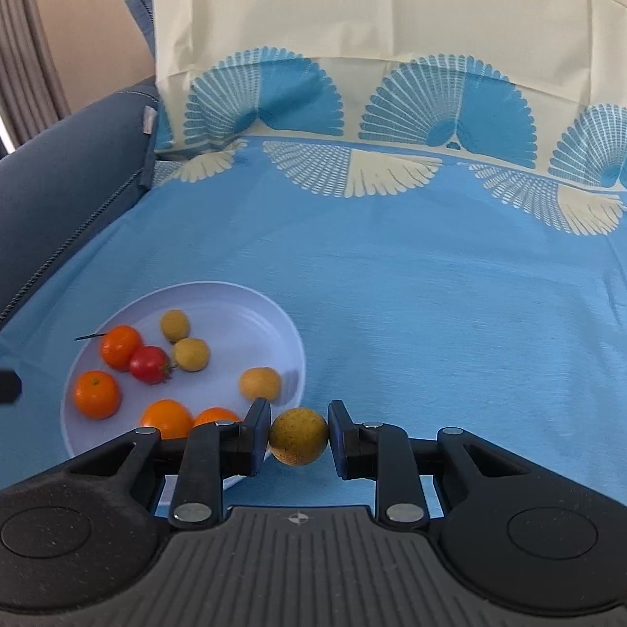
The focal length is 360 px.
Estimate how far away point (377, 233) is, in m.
0.366
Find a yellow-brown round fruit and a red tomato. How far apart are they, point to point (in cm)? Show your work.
Yellow-brown round fruit: at (298, 435), depth ~ 12.3 cm
Red tomato: at (149, 363), depth ~ 25.8 cm
Offset across the image ~ 11.5 cm
Depth offset = 25.8 - 12.3 = 13.5 cm
Total distance = sqrt(offset across the image**2 + depth offset**2) = sqrt(11.5**2 + 13.5**2) = 17.7 cm
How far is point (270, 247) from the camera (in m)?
0.369
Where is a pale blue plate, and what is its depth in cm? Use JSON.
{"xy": [256, 298], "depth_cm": 29.2}
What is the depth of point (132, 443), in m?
0.082
